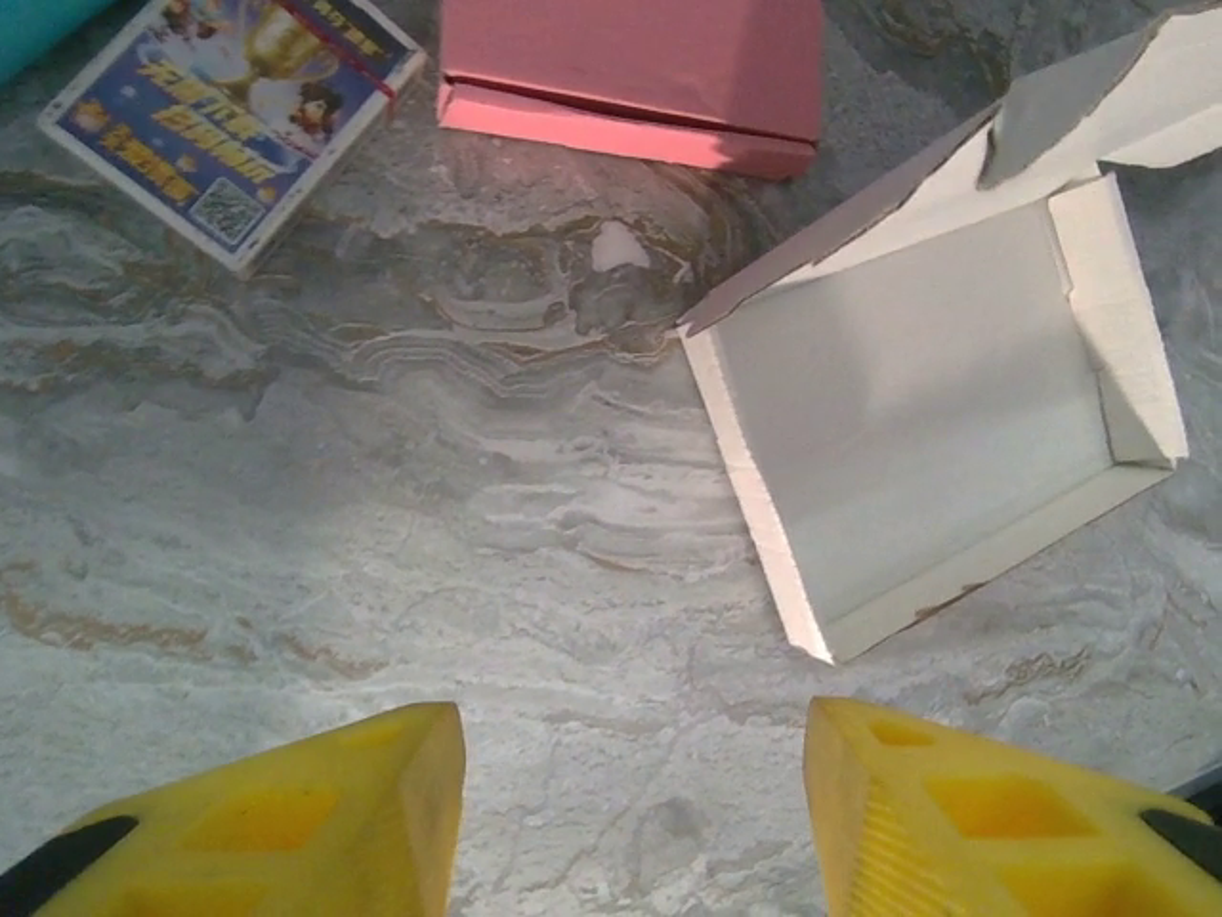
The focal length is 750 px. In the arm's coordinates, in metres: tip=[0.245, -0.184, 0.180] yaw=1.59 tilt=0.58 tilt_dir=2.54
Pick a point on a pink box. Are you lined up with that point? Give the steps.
Pink box: at (707, 85)
Where the gripper would land: (453, 573)
Offset right in the picture ≈ 0.078 m
Offset up in the picture ≈ 0.162 m
Picture right, in the arm's axes = (cos(yaw), sin(yaw)) = (cos(1.59), sin(1.59)) = (-0.019, 1.000)
Picture up, in the arm's axes = (-sin(yaw), cos(yaw)) = (-1.000, -0.019)
Move = offset right · picture right + offset up · picture up = 0.078 · (-0.019, 1.000) + 0.162 · (-1.000, -0.019) = (-0.163, 0.075) m
Goal = tip + move = (0.245, -0.184) + (-0.163, 0.075) = (0.082, -0.109) m
Length of the move = √((-0.163)² + 0.075²) = 0.179 m
Lined up (within 0.02 m)? 0.179 ≥ 0.02, so no
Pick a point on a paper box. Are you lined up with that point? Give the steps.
Paper box: at (936, 383)
Where the gripper would land: (453, 573)
Offset right in the picture ≈ 0.202 m
Offset up in the picture ≈ 0.071 m
Picture right, in the arm's axes = (cos(yaw), sin(yaw)) = (cos(1.59), sin(1.59)) = (-0.019, 1.000)
Picture up, in the arm's axes = (-sin(yaw), cos(yaw)) = (-1.000, -0.019)
Move = offset right · picture right + offset up · picture up = 0.202 · (-0.019, 1.000) + 0.071 · (-1.000, -0.019) = (-0.075, 0.201) m
Goal = tip + move = (0.245, -0.184) + (-0.075, 0.201) = (0.170, 0.017) m
Length of the move = √((-0.075)² + 0.201²) = 0.215 m
Lined up (within 0.02 m)? 0.215 ≥ 0.02, so no
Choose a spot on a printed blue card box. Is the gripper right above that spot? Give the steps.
Printed blue card box: at (218, 106)
Where the gripper would land: (453, 573)
Offset right in the picture ≈ -0.068 m
Offset up in the picture ≈ 0.136 m
Picture right, in the arm's axes = (cos(yaw), sin(yaw)) = (cos(1.59), sin(1.59)) = (-0.019, 1.000)
Picture up, in the arm's axes = (-sin(yaw), cos(yaw)) = (-1.000, -0.019)
Move = offset right · picture right + offset up · picture up = -0.068 · (-0.019, 1.000) + 0.136 · (-1.000, -0.019) = (-0.135, -0.071) m
Goal = tip + move = (0.245, -0.184) + (-0.135, -0.071) = (0.110, -0.255) m
Length of the move = √((-0.135)² + (-0.071)²) = 0.153 m
Lined up (within 0.02 m)? 0.153 ≥ 0.02, so no
